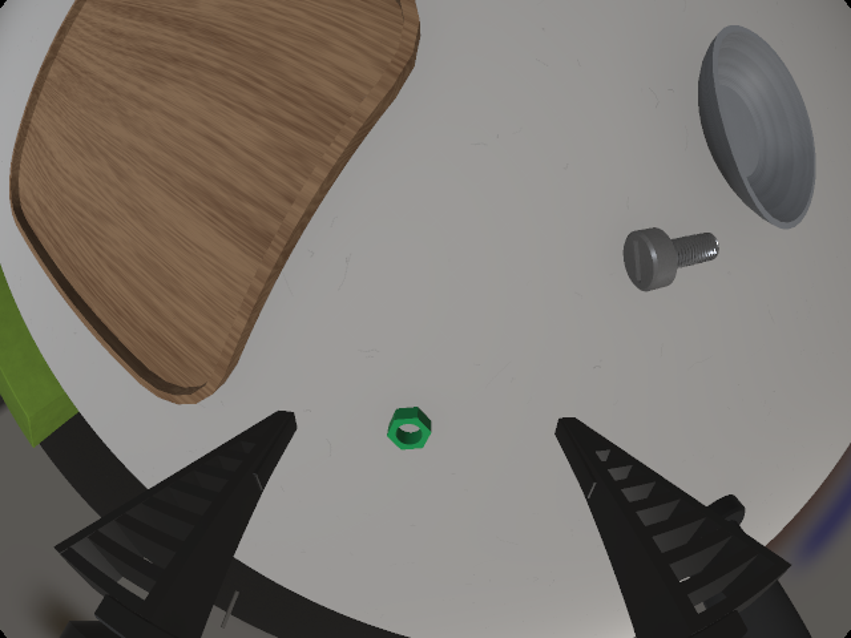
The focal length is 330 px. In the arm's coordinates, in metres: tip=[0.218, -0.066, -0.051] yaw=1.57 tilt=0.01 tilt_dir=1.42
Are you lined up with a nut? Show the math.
Nut: pixel (404, 436)
Going straight down, the gripper lands at: (426, 372)
Offset right in the image ≈ -0.008 m
Offset up in the image ≈ -0.029 m
Image right, in the arm's axes = (cos(yaw), sin(yaw)) = (cos(1.57), sin(1.57)) = (0.001, 1.000)
Image up, in the arm's axes = (-sin(yaw), cos(yaw)) = (-1.000, 0.001)
Move = offset right · image right + offset up · image up = -0.008 · (0.001, 1.000) + (-0.029) · (-1.000, 0.001) = (0.029, -0.008) m
Goal = tip + move = (0.218, -0.066) + (0.029, -0.008) = (0.247, -0.074) m
Distance to move = √(0.029² + (-0.008)²) = 0.030 m
Lined up (within 0.02 m)? 0.030 ≥ 0.02, so no
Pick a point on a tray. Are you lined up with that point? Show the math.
Tray: pixel (194, 162)
Going straight down, the gripper lands at: (426, 372)
Offset right in the image ≈ -0.095 m
Offset up in the image ≈ 0.088 m
Image right, in the arm's axes = (cos(yaw), sin(yaw)) = (cos(1.57), sin(1.57)) = (0.001, 1.000)
Image up, in the arm's axes = (-sin(yaw), cos(yaw)) = (-1.000, 0.001)
Move = offset right · image right + offset up · image up = -0.095 · (0.001, 1.000) + 0.088 · (-1.000, 0.001) = (-0.088, -0.095) m
Goal = tip + move = (0.218, -0.066) + (-0.088, -0.095) = (0.130, -0.161) m
Distance to move = √((-0.088)² + (-0.095)²) = 0.129 m
Lined up (within 0.02 m)? 0.129 ≥ 0.02, so no
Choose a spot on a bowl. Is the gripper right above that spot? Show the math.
Bowl: pixel (741, 136)
Going straight down, the gripper lands at: (426, 372)
Offset right in the image ≈ 0.150 m
Offset up in the image ≈ 0.120 m
Image right, in the arm's axes = (cos(yaw), sin(yaw)) = (cos(1.57), sin(1.57)) = (0.001, 1.000)
Image up, in the arm's axes = (-sin(yaw), cos(yaw)) = (-1.000, 0.001)
Move = offset right · image right + offset up · image up = 0.150 · (0.001, 1.000) + 0.120 · (-1.000, 0.001) = (-0.120, 0.150) m
Goal = tip + move = (0.218, -0.066) + (-0.120, 0.150) = (0.098, 0.084) m
Distance to move = √((-0.120)² + 0.150²) = 0.192 m
Lined up (within 0.02 m)? 0.192 ≥ 0.02, so no
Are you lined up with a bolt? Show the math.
Bolt: pixel (658, 255)
Going straight down, the gripper lands at: (426, 372)
Offset right in the image ≈ 0.078 m
Offset up in the image ≈ 0.054 m
Image right, in the arm's axes = (cos(yaw), sin(yaw)) = (cos(1.57), sin(1.57)) = (0.001, 1.000)
Image up, in the arm's axes = (-sin(yaw), cos(yaw)) = (-1.000, 0.001)
Move = offset right · image right + offset up · image up = 0.078 · (0.001, 1.000) + 0.054 · (-1.000, 0.001) = (-0.054, 0.078) m
Goal = tip + move = (0.218, -0.066) + (-0.054, 0.078) = (0.164, 0.012) m
Distance to move = √((-0.054)² + 0.078²) = 0.095 m
Lined up (within 0.02 m)? 0.095 ≥ 0.02, so no
